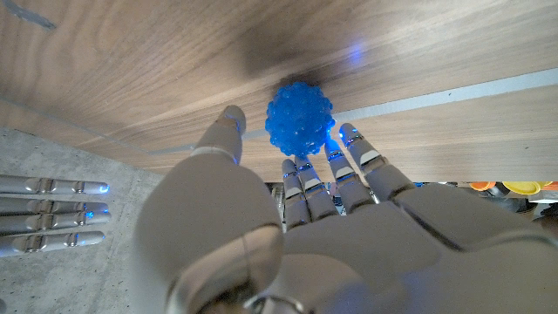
Locate a ball with one point.
column 299, row 118
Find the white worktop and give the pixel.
I don't see the white worktop anywhere in the frame.
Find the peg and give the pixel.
I don't see any peg in this image.
